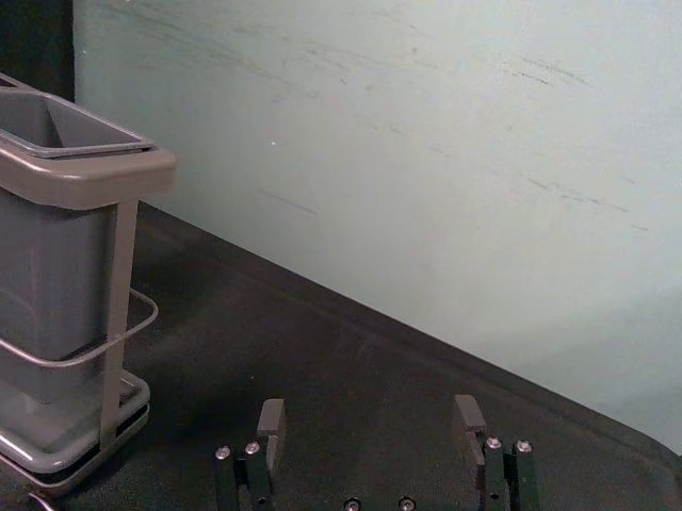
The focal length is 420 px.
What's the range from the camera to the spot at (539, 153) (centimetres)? 61.3 centimetres
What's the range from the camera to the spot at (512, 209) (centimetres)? 65.3 centimetres
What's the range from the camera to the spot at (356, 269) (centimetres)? 77.7 centimetres
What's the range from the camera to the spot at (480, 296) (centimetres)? 72.0 centimetres
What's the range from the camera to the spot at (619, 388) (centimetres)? 69.9 centimetres
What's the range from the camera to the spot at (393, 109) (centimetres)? 65.7 centimetres
